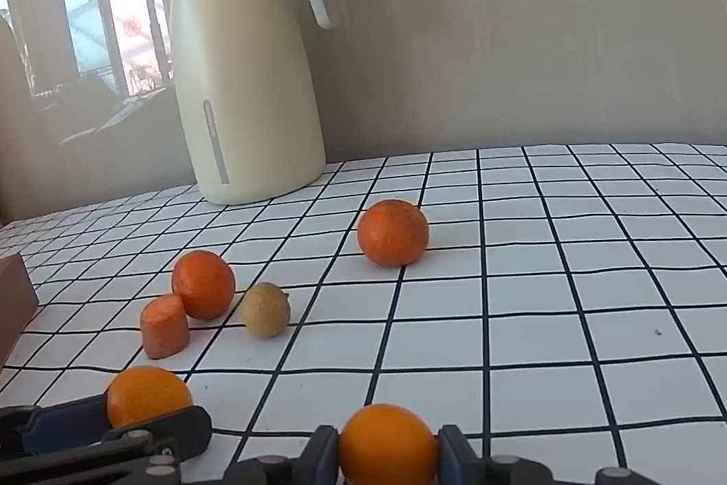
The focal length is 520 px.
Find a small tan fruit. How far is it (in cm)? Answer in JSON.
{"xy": [265, 307], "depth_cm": 24.3}
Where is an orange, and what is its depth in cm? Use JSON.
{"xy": [387, 450], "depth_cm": 13.1}
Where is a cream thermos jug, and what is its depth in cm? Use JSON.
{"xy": [246, 96], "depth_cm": 40.4}
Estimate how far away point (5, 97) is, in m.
0.565
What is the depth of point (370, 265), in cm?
30.9
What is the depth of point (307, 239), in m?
0.359
